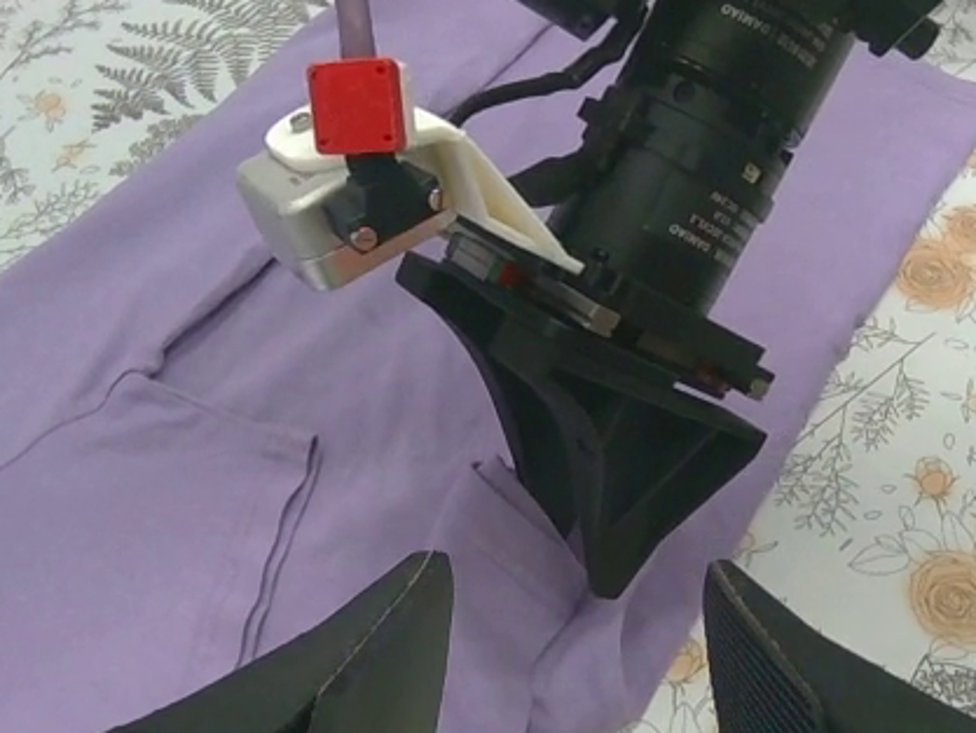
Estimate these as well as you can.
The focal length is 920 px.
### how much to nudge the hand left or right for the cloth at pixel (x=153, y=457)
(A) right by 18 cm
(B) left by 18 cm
B

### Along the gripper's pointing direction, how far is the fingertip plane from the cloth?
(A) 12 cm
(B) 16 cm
B

